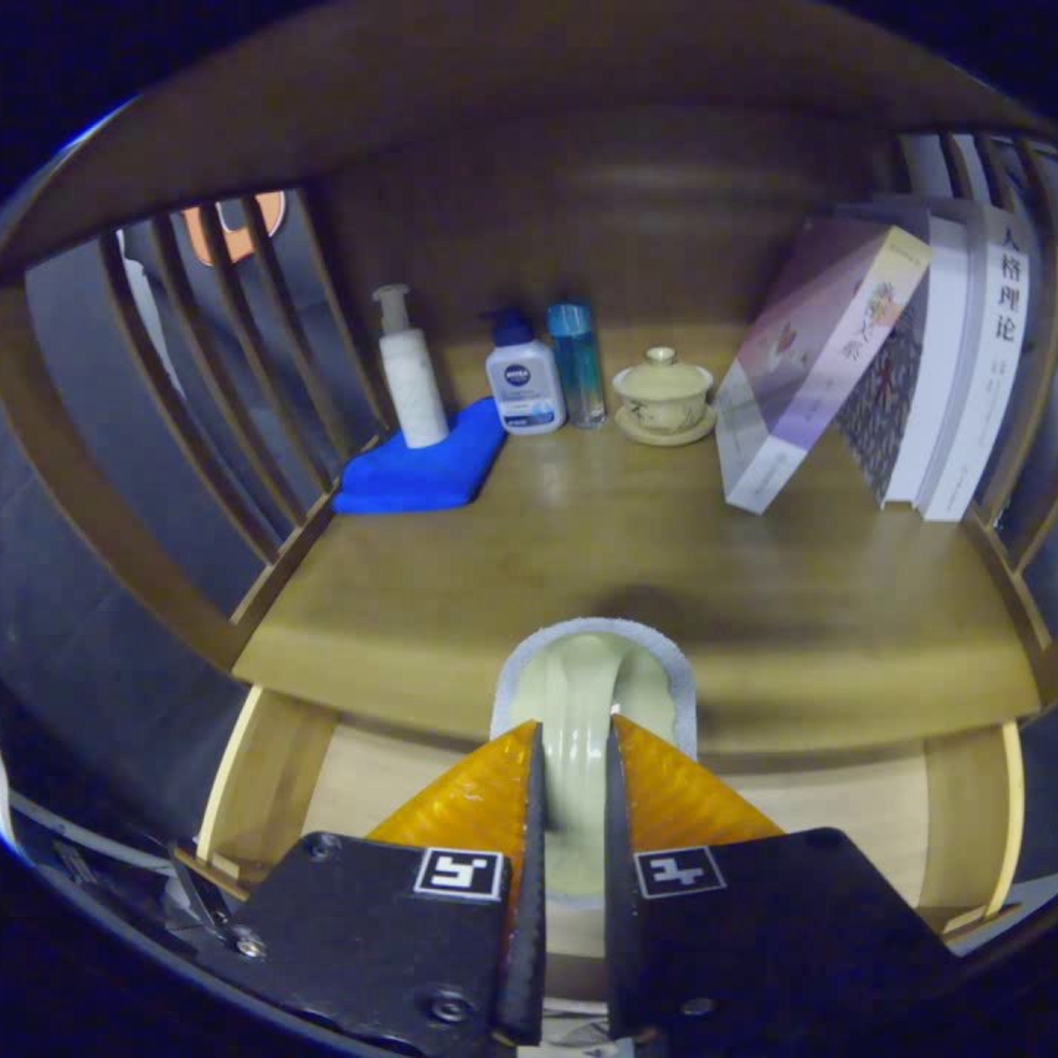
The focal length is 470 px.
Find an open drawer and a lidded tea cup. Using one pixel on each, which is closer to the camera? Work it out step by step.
Open drawer: pixel (362, 786), depth: about 30.2 cm
Lidded tea cup: pixel (664, 397), depth: about 34.4 cm
Depths: 30.2 < 34.4
Closer: open drawer
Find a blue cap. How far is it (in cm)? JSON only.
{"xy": [512, 329], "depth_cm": 36.0}
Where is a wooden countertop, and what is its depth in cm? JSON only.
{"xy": [803, 588], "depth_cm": 25.8}
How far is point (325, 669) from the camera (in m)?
0.256
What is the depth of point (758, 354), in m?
0.327
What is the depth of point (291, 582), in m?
0.322
